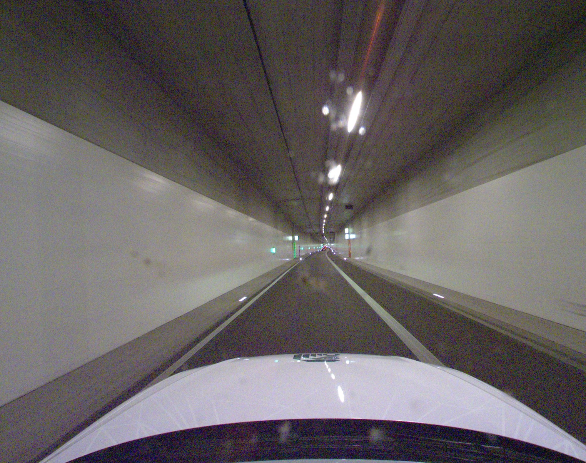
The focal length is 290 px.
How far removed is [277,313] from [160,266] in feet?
9.12

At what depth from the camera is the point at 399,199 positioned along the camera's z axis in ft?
47.0

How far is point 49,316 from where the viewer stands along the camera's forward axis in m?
3.52

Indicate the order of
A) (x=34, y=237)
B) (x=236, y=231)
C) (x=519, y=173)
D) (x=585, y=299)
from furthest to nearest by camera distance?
(x=236, y=231)
(x=519, y=173)
(x=585, y=299)
(x=34, y=237)

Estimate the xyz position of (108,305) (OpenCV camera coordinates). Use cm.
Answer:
(-275, 111, 444)

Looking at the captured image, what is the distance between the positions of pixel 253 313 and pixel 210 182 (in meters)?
4.23

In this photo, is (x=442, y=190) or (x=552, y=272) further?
(x=442, y=190)

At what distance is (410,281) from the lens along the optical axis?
1209 centimetres

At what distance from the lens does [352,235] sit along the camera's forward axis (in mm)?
33678

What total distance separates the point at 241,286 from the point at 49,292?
844cm

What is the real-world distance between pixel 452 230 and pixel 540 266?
362cm

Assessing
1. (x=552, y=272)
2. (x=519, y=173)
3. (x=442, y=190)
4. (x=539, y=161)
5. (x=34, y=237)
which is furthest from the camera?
(x=442, y=190)

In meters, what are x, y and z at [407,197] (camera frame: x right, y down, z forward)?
(5.37, -1.53, 13.01)

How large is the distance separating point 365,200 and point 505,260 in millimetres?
15076

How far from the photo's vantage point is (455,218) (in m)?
8.61

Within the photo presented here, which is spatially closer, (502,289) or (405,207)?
(502,289)

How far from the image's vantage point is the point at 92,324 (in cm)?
410

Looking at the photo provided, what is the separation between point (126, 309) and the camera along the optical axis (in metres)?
4.84

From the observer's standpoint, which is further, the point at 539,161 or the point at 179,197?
the point at 179,197

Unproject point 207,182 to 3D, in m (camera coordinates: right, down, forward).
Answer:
(-2.50, -1.43, 8.75)

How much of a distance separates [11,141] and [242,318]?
462 cm

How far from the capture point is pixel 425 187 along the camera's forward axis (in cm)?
1096

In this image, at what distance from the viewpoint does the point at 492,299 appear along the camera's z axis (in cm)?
675
